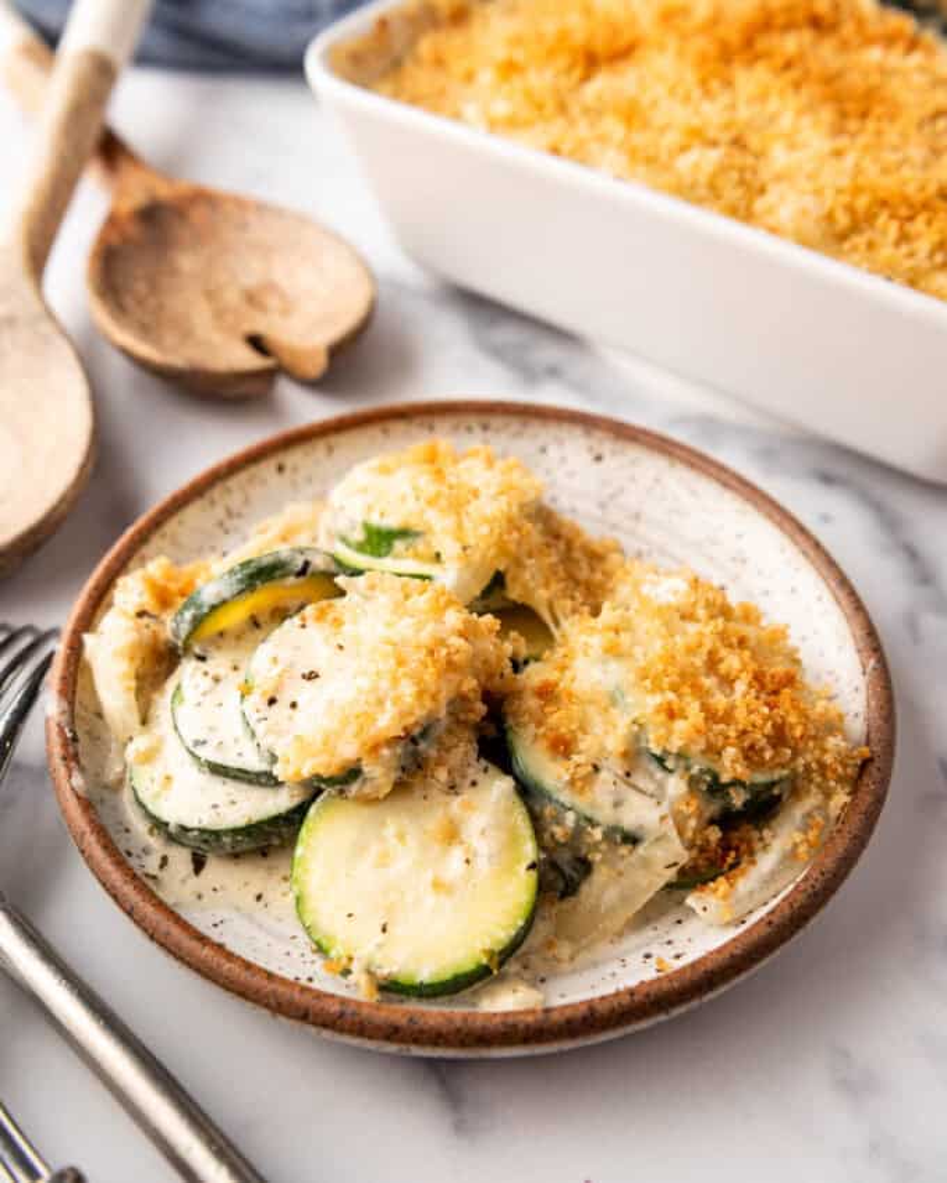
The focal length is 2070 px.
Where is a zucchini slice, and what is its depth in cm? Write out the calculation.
Location: (421, 881)
Edges: (295, 901), (538, 859)
Span in pixels = √((538 - 295)² + (901 - 859)²) = 247 px
Actual span ≈ 4.9 cm
Depth = focal length × actual span / span in pixels = 2070 × 4.9 / 247 = 41.1 cm
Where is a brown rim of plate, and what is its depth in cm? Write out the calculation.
Location: (450, 1020)
Edges: (53, 777), (882, 805)
Span in pixels = √((882 - 53)² + (805 - 777)²) = 829 px
Actual span ≈ 16.2 cm
Depth = focal length × actual span / span in pixels = 2070 × 16.2 / 829 = 40.5 cm
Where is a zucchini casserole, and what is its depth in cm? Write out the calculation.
Location: (464, 724)
Edges: (91, 657), (848, 791)
Span in pixels = √((848 - 91)² + (791 - 657)²) = 769 px
Actual span ≈ 15.9 cm
Depth = focal length × actual span / span in pixels = 2070 × 15.9 / 769 = 42.8 cm
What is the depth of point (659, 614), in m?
0.449
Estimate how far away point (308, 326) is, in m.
0.593
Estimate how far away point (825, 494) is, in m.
0.558
